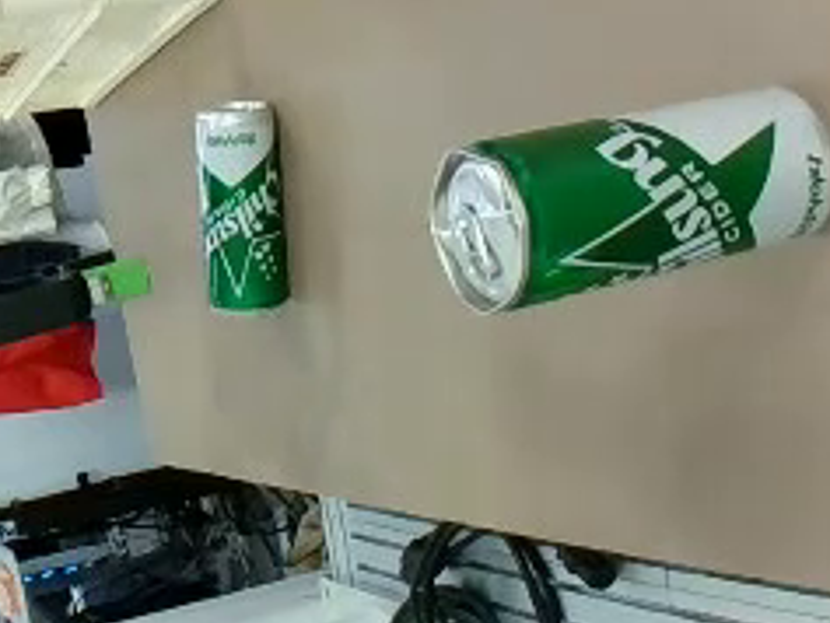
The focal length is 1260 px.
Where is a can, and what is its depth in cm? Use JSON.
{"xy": [597, 204], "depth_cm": 35.2}
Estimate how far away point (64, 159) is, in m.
2.26
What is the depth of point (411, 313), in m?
0.70
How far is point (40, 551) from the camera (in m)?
3.59
